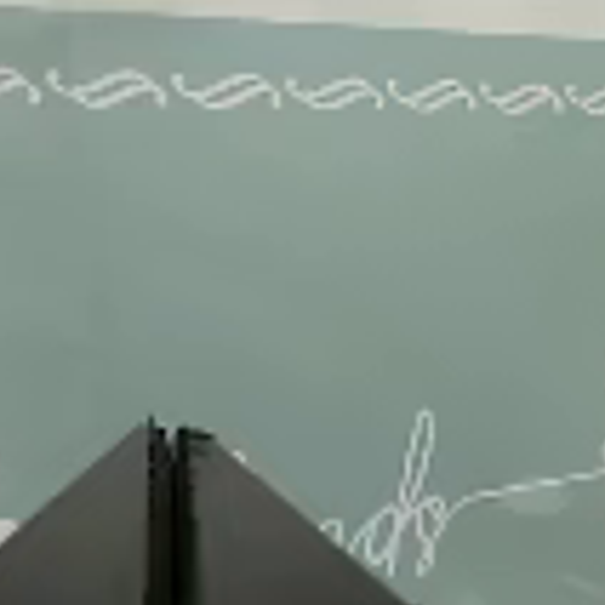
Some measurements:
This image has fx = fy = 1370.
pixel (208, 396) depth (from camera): 345 mm
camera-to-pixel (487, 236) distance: 401 mm
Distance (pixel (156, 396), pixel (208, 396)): 15 mm
